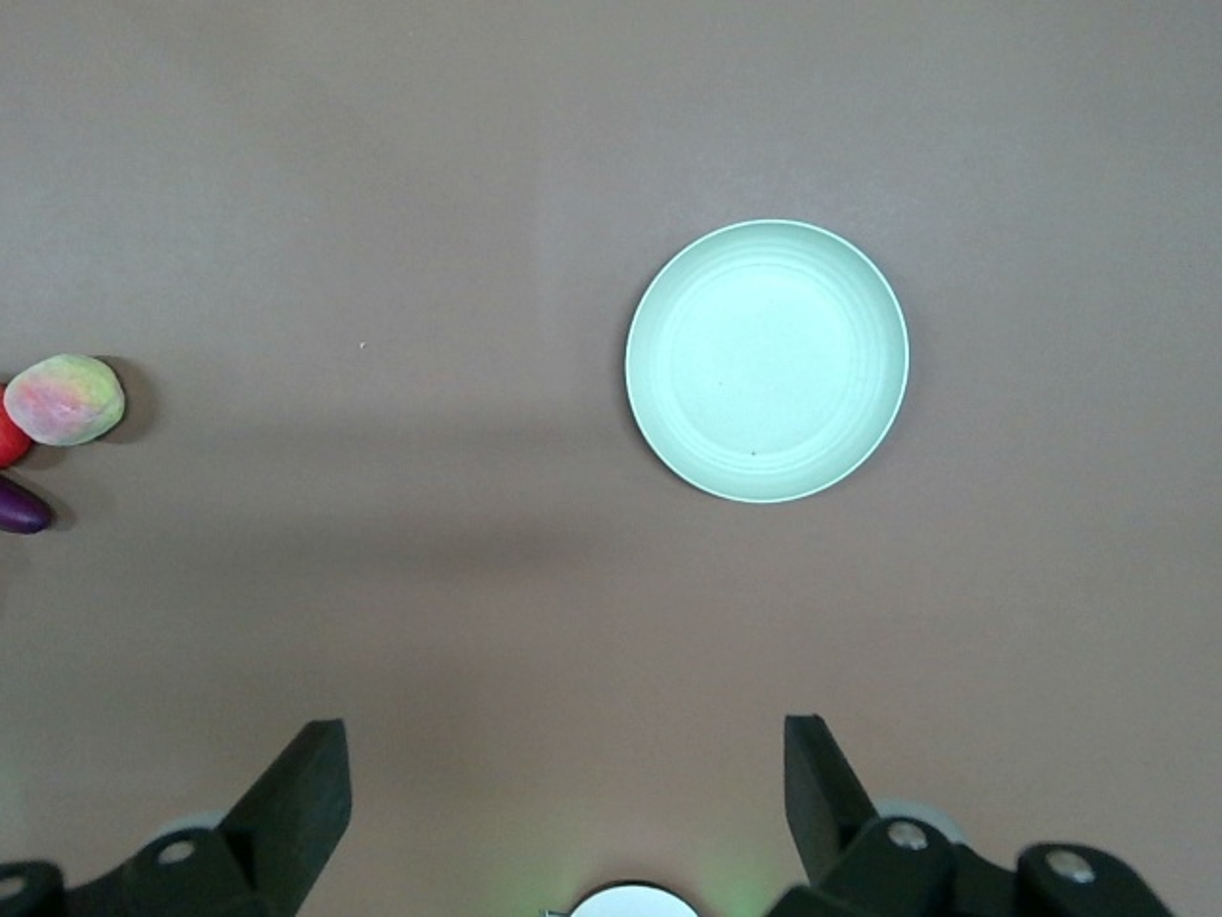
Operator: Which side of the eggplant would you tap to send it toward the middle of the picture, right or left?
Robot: left
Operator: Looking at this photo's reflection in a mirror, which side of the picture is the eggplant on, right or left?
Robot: right
